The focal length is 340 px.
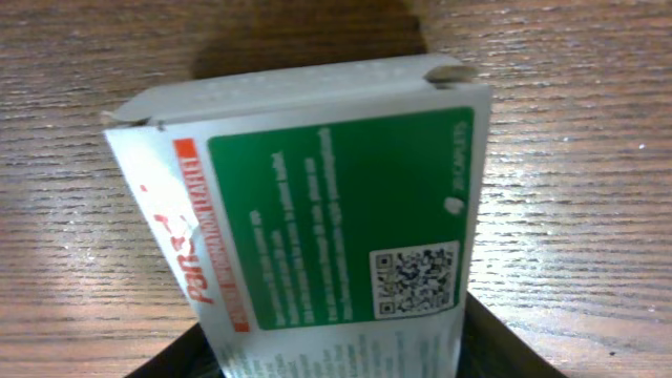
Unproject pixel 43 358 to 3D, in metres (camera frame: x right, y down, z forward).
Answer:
(-0.099, 0.058, 0.115)

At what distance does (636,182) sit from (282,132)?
0.084m

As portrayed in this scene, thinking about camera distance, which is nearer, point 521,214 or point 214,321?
point 214,321

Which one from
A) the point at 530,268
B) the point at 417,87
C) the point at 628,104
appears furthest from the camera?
the point at 530,268

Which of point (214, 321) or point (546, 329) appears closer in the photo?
point (214, 321)

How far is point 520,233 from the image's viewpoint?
3.36 inches

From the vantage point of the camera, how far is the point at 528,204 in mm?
81

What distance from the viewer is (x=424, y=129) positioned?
0.147ft

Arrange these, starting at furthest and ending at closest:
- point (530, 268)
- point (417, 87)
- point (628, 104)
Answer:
point (530, 268), point (628, 104), point (417, 87)

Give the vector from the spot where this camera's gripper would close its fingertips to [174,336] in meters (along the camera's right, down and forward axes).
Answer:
(-0.050, 0.013, 0.013)

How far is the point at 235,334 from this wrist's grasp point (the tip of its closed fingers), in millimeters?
38

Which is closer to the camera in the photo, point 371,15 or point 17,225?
point 371,15

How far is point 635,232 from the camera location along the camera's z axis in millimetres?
85

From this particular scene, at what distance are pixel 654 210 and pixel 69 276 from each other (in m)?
0.154

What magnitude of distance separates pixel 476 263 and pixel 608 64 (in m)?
0.053

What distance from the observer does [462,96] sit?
0.142 feet

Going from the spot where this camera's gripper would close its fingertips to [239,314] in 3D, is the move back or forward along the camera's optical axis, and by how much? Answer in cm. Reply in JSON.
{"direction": "back", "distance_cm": 3.5}

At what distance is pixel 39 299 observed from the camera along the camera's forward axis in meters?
0.101

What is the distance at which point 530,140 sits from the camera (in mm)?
73

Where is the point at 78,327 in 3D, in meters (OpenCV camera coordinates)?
(-0.081, 0.044, 0.107)

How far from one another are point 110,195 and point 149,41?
0.040 meters

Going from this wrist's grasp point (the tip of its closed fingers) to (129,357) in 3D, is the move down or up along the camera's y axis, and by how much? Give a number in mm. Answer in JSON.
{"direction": "down", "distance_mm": 22}

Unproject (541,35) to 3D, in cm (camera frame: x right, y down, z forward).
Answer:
(3.9, -2.8, 6.3)

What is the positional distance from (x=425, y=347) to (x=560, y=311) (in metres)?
0.061

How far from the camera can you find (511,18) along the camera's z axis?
0.202 feet

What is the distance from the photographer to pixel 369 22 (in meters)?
0.062
